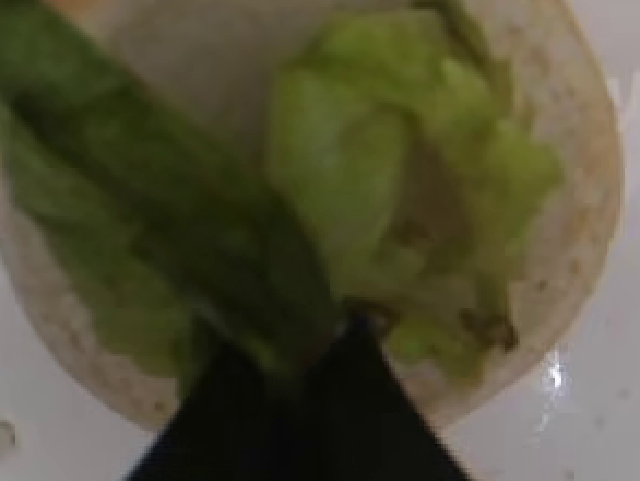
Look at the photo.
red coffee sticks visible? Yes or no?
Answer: no
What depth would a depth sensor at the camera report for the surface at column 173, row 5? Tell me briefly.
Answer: Roughly 5.6 inches from the viewpoint.
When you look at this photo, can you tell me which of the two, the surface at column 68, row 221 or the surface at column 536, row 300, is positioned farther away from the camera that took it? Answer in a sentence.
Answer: It would be the surface at column 536, row 300.
